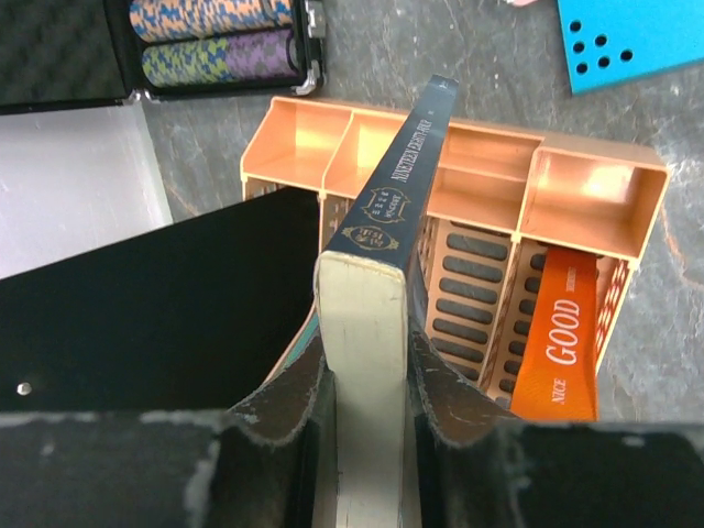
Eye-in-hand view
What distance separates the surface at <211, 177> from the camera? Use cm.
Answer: 56.2
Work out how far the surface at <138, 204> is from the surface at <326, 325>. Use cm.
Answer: 56.7
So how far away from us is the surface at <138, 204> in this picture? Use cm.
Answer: 60.0
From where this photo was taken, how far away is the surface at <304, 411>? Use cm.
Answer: 7.8
